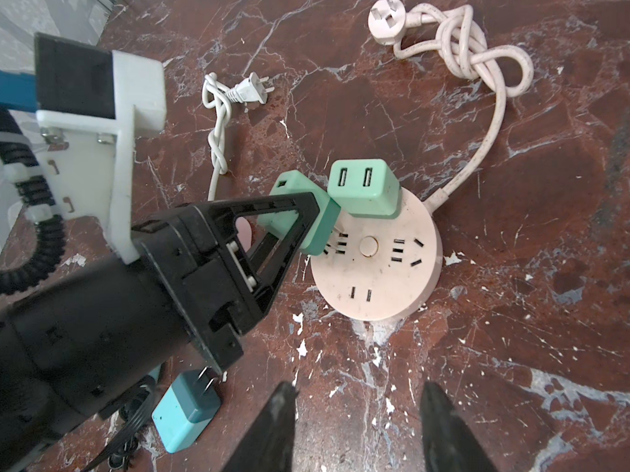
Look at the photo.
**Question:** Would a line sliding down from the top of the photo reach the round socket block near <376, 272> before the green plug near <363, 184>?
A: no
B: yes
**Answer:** A

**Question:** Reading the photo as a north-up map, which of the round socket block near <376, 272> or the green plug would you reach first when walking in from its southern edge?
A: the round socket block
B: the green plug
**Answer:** A

